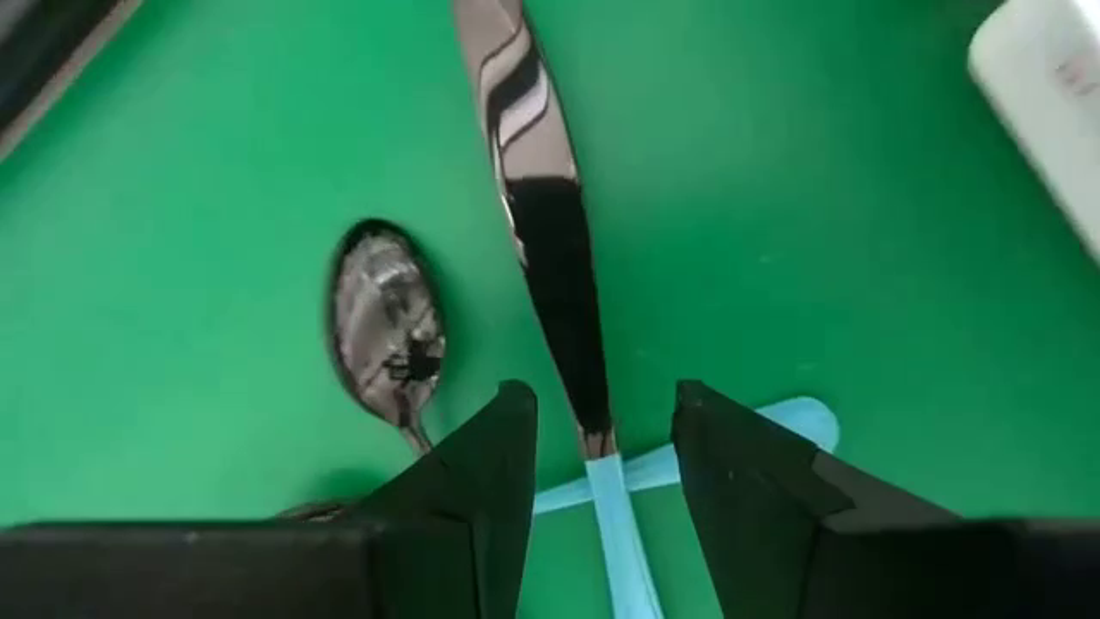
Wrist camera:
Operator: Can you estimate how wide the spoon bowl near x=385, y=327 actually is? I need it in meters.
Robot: 0.030 meters
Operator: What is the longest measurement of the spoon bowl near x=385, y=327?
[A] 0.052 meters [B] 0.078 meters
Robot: [A]
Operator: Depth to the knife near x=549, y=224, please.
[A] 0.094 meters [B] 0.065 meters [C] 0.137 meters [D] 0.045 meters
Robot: [C]
